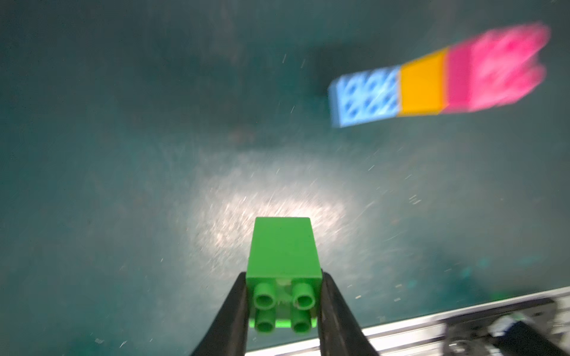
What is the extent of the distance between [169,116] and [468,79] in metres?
0.219

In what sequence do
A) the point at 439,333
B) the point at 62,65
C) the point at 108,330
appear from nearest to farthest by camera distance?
the point at 62,65 < the point at 108,330 < the point at 439,333

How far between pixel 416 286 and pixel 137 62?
1.294 ft

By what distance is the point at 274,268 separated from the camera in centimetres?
8.6

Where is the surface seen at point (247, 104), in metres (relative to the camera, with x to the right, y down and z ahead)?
(-0.034, -0.063, 0.193)

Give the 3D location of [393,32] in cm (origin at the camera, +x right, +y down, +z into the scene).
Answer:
(11.0, -13.2, 19.8)

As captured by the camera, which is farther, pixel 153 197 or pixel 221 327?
pixel 153 197

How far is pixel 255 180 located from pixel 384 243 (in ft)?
0.571

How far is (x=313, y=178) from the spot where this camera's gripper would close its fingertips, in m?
0.133

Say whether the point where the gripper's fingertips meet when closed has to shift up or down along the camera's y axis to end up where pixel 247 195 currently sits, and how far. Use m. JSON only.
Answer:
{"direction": "up", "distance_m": 0.029}

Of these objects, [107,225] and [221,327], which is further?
[107,225]

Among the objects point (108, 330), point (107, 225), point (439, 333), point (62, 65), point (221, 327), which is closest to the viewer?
point (221, 327)

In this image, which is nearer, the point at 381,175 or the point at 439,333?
the point at 381,175

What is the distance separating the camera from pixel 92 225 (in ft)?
0.639

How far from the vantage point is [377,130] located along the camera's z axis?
215 mm

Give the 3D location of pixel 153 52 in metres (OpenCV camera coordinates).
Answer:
(-0.113, -0.100, 0.175)

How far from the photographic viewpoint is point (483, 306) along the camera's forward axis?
0.291 meters

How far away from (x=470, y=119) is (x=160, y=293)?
0.392 meters

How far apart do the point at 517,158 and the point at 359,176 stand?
8.21 inches

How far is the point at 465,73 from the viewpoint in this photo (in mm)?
105

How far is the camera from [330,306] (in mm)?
72

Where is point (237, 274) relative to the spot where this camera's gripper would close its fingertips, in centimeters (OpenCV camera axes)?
(-5.1, 5.6, 13.0)

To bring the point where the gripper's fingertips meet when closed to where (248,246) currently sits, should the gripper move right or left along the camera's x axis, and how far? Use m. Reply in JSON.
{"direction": "left", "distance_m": 0.038}

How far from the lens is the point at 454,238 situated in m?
0.258

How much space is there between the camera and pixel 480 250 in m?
0.268

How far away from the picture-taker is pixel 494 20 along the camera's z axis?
20.9 centimetres

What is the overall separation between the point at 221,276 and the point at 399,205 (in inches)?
8.69
